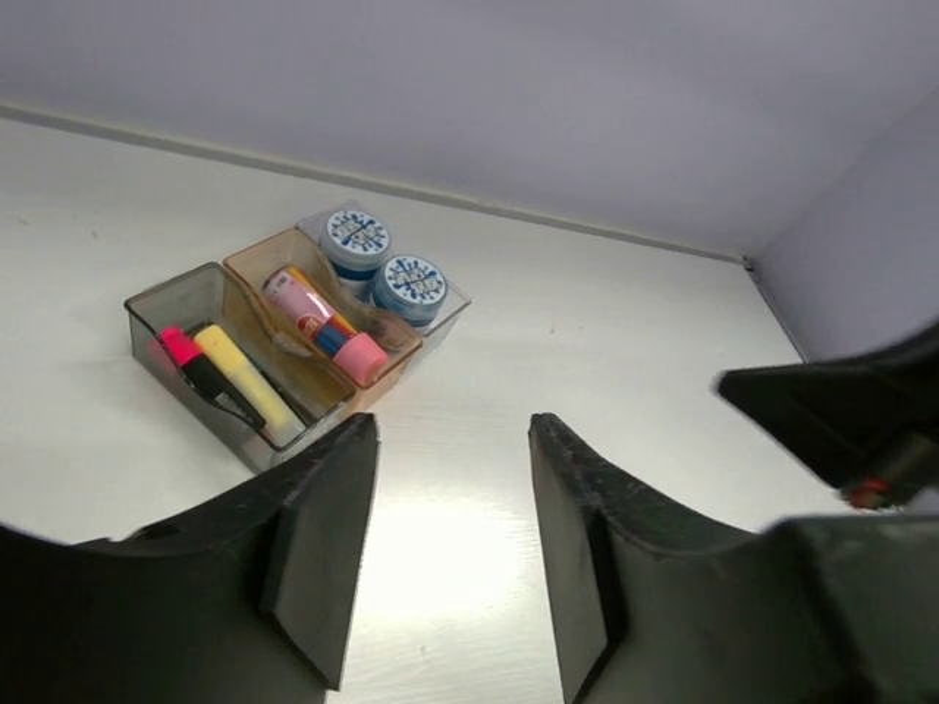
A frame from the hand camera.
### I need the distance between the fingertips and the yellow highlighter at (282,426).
From the end effector fingertips to the yellow highlighter at (282,426) it is 32.6 centimeters.

